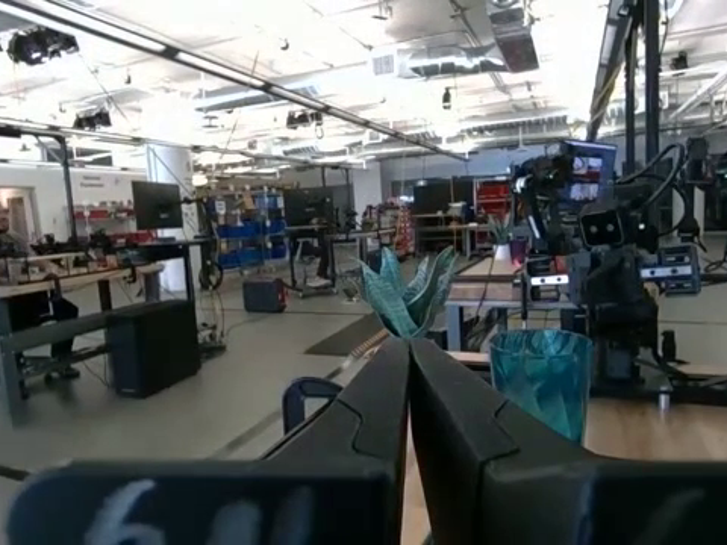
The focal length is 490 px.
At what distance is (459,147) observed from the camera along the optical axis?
17.871 ft

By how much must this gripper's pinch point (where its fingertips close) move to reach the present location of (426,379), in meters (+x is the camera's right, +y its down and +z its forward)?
(0.000, -0.002, -0.025)

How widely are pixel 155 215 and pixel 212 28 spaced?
1.69 metres

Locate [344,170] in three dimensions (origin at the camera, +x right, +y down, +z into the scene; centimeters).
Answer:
(-21.7, -117.8, 568.3)

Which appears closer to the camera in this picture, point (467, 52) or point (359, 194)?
point (467, 52)

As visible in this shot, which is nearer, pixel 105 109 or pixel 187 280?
pixel 187 280

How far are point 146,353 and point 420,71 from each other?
12.195 ft

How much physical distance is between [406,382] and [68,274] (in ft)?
12.53

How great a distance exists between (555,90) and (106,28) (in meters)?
4.29

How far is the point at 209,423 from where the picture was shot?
9.285ft

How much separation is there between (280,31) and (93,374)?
3328 mm

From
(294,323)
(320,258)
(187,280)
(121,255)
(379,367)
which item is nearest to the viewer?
(379,367)

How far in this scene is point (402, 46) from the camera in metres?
4.92

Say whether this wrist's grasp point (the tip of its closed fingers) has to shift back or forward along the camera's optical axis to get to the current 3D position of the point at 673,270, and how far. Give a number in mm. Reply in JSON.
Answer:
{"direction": "forward", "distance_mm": 452}

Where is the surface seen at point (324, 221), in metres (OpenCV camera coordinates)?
(-0.439, -0.577, 5.620)

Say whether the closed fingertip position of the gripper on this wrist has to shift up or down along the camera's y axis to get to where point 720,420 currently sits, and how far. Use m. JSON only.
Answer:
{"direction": "down", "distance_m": 0.162}

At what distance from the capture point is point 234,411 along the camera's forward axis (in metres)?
2.98

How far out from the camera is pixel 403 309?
27.09 inches

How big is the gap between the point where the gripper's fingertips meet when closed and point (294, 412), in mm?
637

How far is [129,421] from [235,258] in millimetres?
2881

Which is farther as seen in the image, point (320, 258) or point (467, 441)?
point (320, 258)

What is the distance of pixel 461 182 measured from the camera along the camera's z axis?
5.30 meters

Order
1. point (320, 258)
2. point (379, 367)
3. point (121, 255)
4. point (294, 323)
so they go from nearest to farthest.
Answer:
point (379, 367) < point (121, 255) < point (294, 323) < point (320, 258)

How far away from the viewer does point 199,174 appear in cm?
558.9

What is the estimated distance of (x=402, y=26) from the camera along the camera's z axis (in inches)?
177.27

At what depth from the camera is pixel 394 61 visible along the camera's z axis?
4.97 metres

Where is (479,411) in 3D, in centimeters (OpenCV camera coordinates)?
(1.7, 2.0, 7.1)
